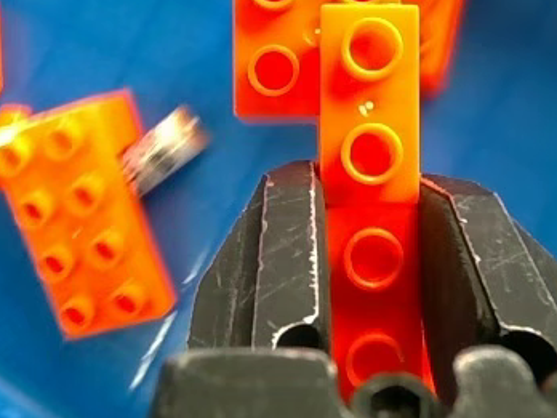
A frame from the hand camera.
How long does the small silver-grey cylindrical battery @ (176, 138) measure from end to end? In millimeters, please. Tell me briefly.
That's around 24 mm.
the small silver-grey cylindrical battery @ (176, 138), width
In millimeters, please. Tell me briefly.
13 mm
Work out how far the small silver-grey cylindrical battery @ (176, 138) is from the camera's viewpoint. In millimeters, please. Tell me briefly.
168 mm from the camera.
